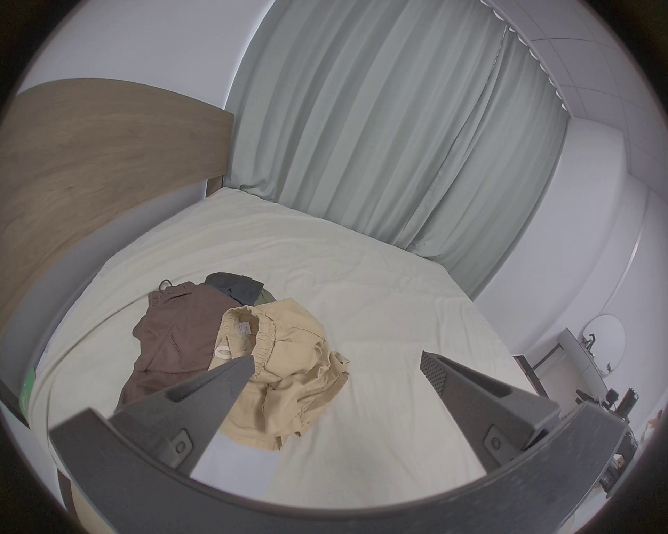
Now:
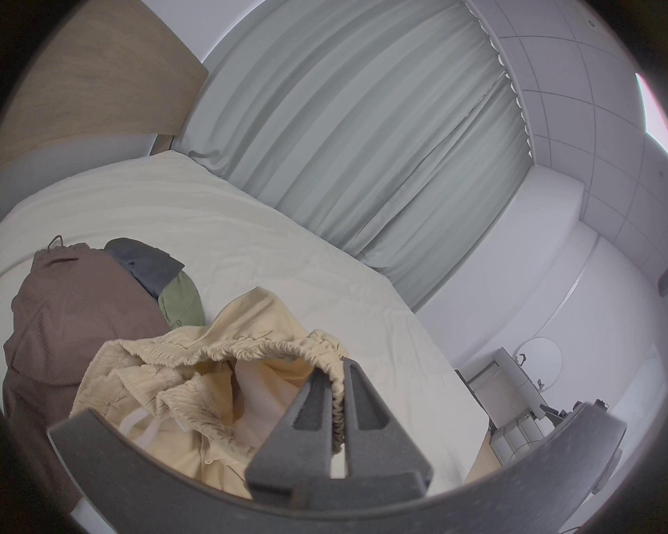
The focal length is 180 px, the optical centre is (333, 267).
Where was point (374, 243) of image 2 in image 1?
[423, 233]
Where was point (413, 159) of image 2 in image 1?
[445, 143]
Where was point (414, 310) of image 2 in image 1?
[474, 295]
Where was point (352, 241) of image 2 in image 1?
[400, 234]
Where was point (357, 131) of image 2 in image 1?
[382, 131]
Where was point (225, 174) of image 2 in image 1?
[274, 197]
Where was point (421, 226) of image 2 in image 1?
[468, 208]
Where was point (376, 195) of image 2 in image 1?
[416, 186]
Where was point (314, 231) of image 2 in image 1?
[363, 231]
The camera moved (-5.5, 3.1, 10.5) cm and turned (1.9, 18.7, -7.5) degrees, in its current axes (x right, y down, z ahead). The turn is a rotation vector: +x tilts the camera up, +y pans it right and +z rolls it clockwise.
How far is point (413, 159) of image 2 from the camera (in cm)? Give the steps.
Same point in image 1: (445, 143)
Lens distortion: too large to triangulate
Depth by eye ≈ 114.2 cm
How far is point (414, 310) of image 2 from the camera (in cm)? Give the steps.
Same point in image 1: (474, 295)
Lens distortion: too large to triangulate
Depth by eye ≈ 212.6 cm
